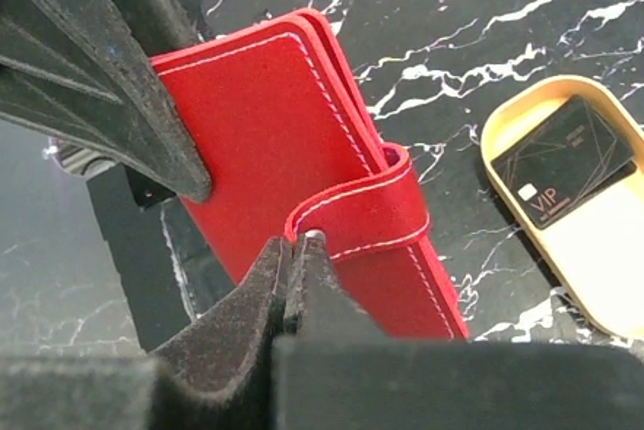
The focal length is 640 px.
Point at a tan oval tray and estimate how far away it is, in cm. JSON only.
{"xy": [641, 256], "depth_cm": 44.7}
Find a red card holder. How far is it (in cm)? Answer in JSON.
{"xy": [305, 170], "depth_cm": 16.2}
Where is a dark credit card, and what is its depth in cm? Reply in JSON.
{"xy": [564, 163], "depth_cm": 45.7}
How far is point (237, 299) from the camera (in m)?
0.102
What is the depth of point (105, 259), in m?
0.571
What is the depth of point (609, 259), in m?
0.452
